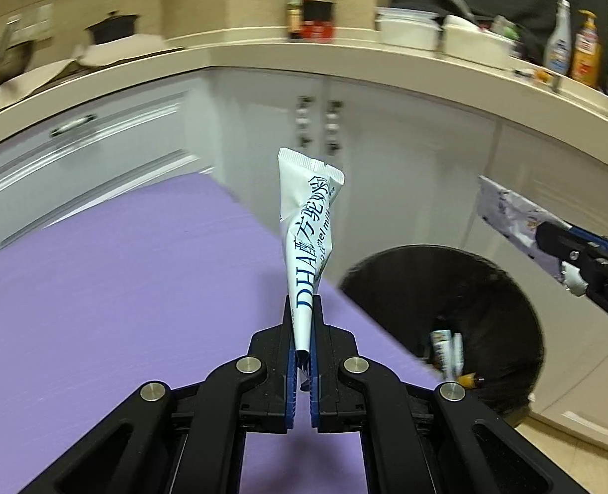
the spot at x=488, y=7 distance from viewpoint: 62.1 centimeters.
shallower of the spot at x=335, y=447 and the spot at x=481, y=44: The spot at x=335, y=447.
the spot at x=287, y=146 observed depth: 71.6 centimeters.
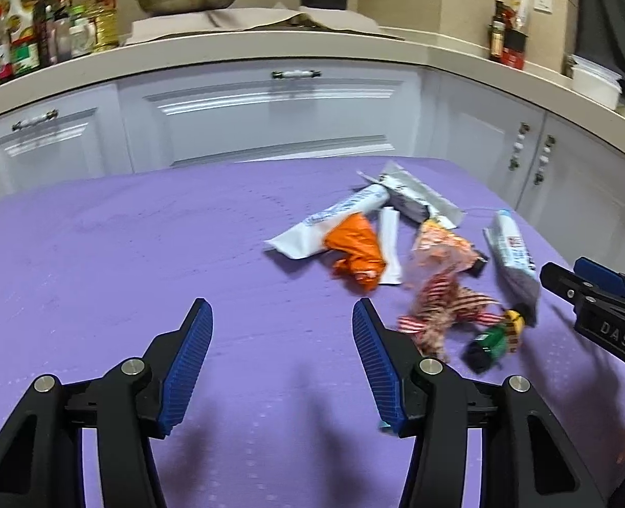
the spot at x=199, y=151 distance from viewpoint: 67.1 centimeters.
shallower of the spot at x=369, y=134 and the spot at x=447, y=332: The spot at x=447, y=332.
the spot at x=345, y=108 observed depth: 76.0 centimeters.
